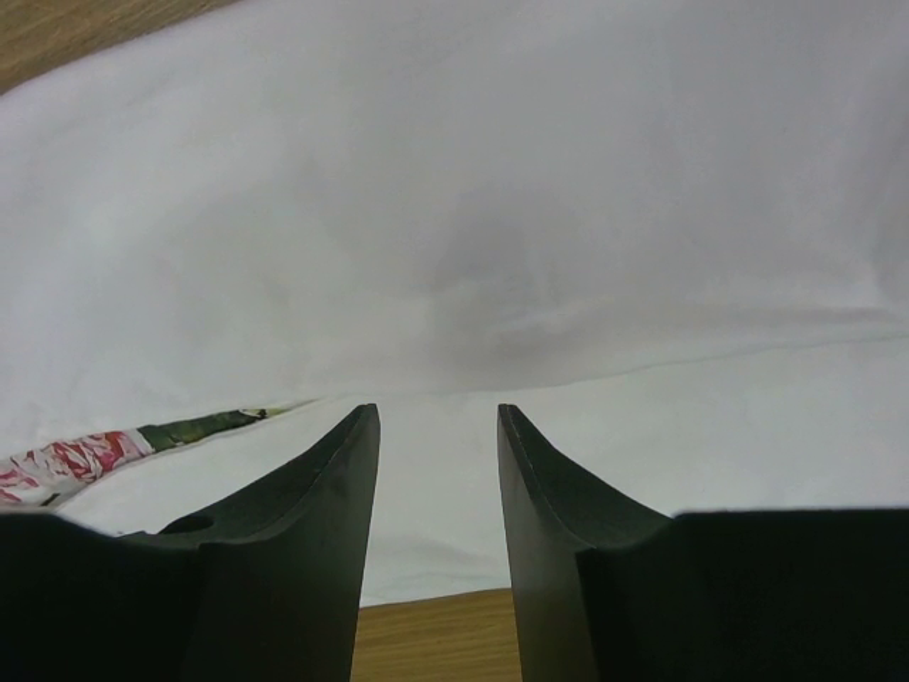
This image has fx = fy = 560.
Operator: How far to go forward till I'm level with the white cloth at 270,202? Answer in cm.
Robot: 6.4 centimetres
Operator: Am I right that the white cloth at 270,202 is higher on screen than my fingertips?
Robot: yes
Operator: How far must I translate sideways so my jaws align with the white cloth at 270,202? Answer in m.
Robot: left 0.052 metres
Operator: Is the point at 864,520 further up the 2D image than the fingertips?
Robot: no
